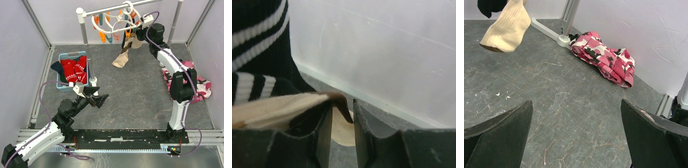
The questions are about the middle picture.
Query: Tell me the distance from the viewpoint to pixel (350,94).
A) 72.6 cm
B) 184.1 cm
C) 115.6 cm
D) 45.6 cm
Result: D
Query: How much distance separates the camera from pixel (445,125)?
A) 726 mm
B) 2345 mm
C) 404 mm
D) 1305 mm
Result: C
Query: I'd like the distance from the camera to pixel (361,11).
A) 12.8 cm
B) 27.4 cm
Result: B
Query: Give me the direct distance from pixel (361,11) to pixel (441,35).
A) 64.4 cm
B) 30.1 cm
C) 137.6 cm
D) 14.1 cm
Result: D
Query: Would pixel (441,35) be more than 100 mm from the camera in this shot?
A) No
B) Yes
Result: B
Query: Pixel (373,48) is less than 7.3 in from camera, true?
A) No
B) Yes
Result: A
